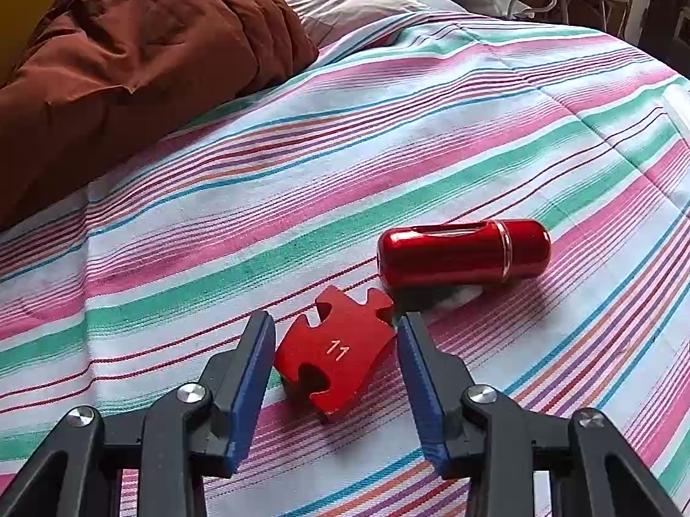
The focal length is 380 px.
The distance from the camera to the red capsule-shaped case at (461, 252) is 0.139 m.
Along the camera's viewing axis, the striped bedspread at (282, 190) is 0.188 m out.
In reality, the red capsule-shaped case at (461, 252) is 0.024 m wide.
